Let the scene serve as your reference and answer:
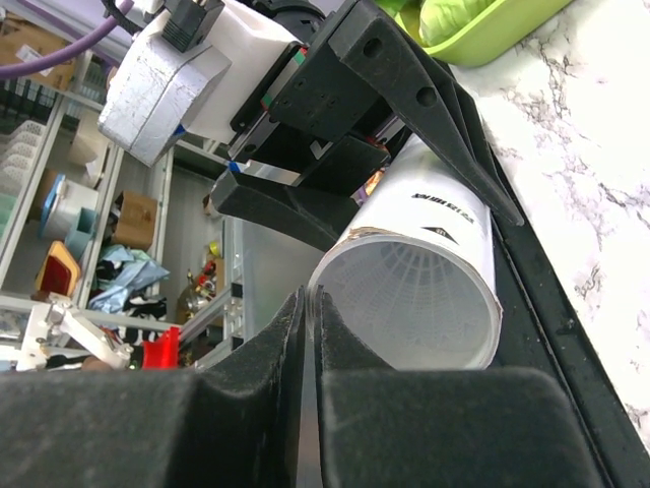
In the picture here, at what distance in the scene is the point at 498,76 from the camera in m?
0.462

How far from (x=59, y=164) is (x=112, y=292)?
35.45 inches

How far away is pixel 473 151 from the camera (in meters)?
0.195

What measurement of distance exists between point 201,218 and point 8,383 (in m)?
2.907

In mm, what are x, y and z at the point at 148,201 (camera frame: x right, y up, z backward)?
(-1035, 256, -2296)

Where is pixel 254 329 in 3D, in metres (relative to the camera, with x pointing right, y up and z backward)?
(-0.136, -0.156, -0.741)

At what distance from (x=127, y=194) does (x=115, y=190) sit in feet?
0.808

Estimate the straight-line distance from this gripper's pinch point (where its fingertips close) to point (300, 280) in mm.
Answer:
521

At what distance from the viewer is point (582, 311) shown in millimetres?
329

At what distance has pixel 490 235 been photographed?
6.48 inches

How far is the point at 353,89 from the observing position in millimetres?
181

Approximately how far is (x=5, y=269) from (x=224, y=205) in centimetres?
199.3

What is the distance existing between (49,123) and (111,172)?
400mm

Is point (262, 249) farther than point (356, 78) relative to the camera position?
Yes

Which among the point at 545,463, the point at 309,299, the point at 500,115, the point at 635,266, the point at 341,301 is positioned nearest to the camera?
the point at 545,463

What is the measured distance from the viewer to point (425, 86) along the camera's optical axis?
0.165 m

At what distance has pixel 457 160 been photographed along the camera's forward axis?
17.6cm

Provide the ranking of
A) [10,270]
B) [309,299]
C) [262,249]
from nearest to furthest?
[309,299]
[262,249]
[10,270]

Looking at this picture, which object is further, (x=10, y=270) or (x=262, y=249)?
(x=10, y=270)

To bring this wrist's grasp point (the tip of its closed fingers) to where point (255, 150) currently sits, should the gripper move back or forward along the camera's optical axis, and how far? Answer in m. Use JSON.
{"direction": "forward", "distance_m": 0.049}

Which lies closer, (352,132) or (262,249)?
(352,132)

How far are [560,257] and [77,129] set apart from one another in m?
2.598

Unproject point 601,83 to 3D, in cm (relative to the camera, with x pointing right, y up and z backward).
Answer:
(25.5, 15.1, -36.7)

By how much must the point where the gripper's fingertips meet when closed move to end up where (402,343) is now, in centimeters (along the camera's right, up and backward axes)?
(3.6, -1.9, -1.2)

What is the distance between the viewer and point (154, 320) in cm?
195.3

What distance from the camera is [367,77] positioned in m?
0.156

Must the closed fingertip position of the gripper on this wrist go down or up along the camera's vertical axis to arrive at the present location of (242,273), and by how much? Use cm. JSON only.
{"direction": "down", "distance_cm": 3.9}
